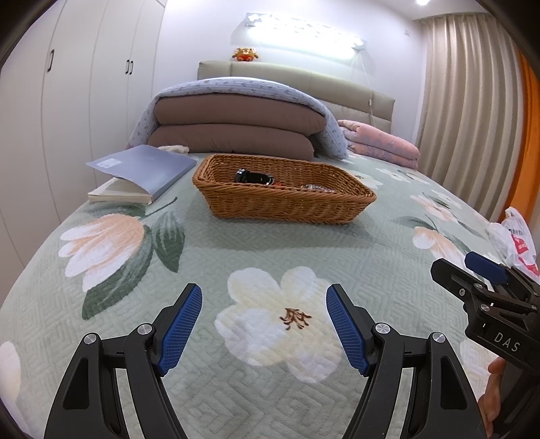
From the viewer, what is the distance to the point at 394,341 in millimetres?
61

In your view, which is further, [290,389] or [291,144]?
[291,144]

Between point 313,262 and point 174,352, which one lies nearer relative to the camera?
point 174,352

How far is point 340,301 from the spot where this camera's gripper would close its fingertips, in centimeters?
5.3

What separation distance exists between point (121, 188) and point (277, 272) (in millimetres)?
352

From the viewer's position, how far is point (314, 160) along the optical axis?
30.27 inches

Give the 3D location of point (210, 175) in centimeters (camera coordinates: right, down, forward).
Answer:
(-9.4, -9.6, 34.0)

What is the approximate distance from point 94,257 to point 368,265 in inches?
14.21

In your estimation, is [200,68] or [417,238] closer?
[417,238]

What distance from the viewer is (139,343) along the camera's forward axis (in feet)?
0.195

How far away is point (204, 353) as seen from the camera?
139 mm

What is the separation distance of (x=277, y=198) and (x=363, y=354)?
0.237 metres

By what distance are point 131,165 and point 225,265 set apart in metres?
0.321

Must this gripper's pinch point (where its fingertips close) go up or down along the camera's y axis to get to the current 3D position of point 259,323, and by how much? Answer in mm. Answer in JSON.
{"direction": "down", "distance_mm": 46}

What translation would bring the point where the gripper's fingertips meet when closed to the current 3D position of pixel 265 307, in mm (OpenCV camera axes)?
(0, 36, 55)

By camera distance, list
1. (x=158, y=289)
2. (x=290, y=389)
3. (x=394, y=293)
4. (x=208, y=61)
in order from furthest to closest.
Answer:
(x=208, y=61) → (x=394, y=293) → (x=158, y=289) → (x=290, y=389)

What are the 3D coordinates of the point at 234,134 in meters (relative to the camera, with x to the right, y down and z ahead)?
(-0.108, -0.328, 0.650)

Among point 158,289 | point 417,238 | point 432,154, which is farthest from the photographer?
point 432,154

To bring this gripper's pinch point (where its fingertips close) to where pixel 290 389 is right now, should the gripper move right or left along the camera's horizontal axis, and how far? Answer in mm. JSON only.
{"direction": "right", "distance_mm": 18}

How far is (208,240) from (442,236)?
50.2cm

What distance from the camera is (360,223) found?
35.3 centimetres

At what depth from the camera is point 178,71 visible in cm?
139.2

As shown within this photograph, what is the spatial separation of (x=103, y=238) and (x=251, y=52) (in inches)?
75.72

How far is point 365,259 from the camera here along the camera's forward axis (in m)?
0.265

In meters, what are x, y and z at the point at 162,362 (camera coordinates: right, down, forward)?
(-0.037, 0.047, 0.057)

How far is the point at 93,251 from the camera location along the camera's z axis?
20.6cm

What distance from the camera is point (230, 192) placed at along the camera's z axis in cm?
26.0
